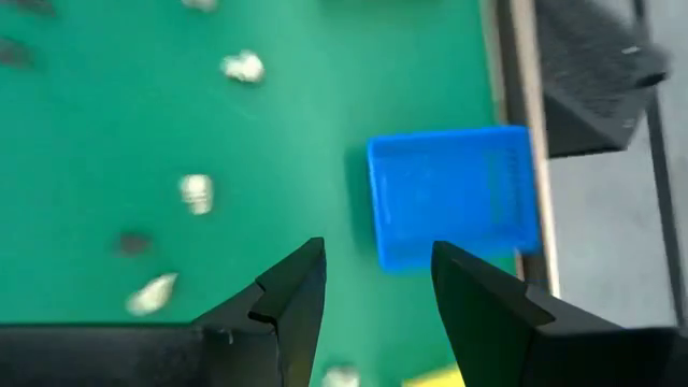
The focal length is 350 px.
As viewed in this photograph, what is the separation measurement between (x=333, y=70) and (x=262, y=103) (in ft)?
0.25

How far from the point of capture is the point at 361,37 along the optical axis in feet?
1.11

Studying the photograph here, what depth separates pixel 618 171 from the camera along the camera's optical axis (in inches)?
49.51

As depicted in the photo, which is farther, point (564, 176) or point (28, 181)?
point (564, 176)

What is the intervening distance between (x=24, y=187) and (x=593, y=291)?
4.977 ft

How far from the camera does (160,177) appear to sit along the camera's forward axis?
0.984ft

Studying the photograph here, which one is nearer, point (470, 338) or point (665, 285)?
point (470, 338)

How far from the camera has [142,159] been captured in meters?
0.30

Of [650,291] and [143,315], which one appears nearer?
[143,315]

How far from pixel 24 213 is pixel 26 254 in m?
0.03

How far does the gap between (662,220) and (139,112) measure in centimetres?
170.2

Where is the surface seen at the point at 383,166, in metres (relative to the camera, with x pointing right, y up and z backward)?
(0.034, 0.028, -0.334)

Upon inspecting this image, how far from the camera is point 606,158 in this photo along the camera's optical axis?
4.096 ft

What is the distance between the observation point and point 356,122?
340mm

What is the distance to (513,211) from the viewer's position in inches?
13.84

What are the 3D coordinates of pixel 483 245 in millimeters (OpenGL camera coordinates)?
(120, -45, -308)

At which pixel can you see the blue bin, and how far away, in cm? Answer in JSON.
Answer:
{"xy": [452, 196], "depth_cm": 35.3}

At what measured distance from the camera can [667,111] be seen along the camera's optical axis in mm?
1299
